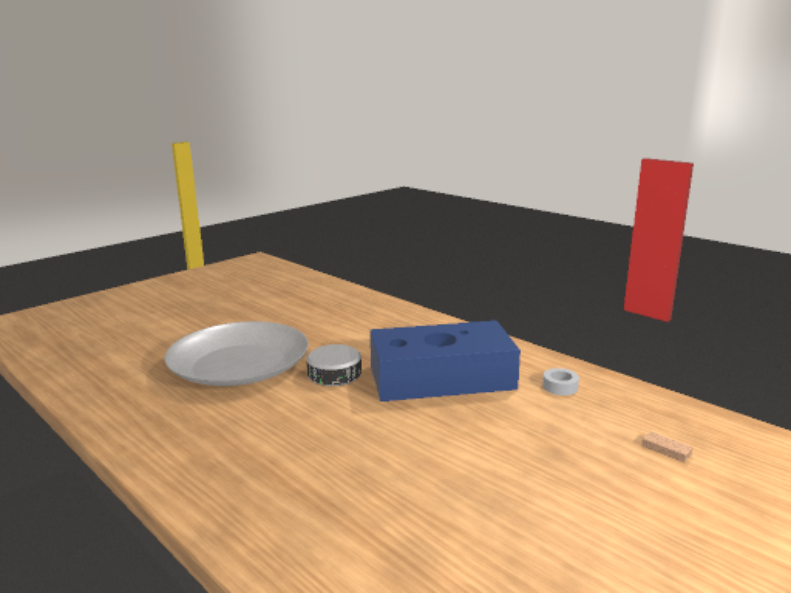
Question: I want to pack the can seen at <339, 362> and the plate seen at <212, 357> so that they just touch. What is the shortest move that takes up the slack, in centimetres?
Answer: 0.8 centimeters.

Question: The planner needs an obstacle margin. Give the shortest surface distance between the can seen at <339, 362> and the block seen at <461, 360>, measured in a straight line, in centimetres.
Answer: 1.7 centimeters.

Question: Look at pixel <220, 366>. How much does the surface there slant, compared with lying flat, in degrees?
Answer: 0°.

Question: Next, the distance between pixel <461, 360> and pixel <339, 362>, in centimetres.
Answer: 18.7 centimeters.

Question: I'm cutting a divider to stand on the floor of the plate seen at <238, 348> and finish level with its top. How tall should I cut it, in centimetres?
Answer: 2.8 centimeters.

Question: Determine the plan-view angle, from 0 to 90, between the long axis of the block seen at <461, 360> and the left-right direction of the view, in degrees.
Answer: 9°.

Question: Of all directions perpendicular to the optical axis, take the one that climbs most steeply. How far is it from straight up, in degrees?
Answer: 20°.

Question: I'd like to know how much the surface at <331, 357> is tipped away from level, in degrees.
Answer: 1°.

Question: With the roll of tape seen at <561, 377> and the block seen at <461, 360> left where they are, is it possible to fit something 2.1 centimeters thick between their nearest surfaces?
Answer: Yes.

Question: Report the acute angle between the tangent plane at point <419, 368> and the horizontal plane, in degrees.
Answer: 90°.

